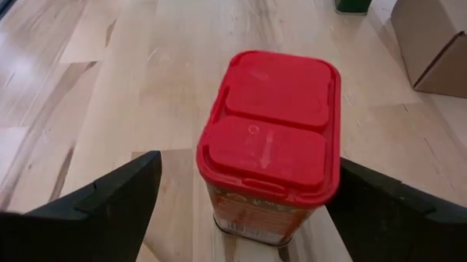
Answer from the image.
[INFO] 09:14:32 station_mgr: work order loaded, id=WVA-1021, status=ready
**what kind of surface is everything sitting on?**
It's a light wood surface with visible grain and some darker streaks.

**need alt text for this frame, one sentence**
A container with a red flip-top lid stands between two black gripper fingers on a wooden surface.

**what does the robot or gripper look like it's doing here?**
It looks like it's lining up to grasp a red-lidded container, with a black finger on either side of it.

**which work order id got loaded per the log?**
WVA-1021

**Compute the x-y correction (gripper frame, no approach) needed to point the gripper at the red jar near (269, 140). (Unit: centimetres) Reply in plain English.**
Go 0.6 centimeters to the right and 2.2 centimeters up.

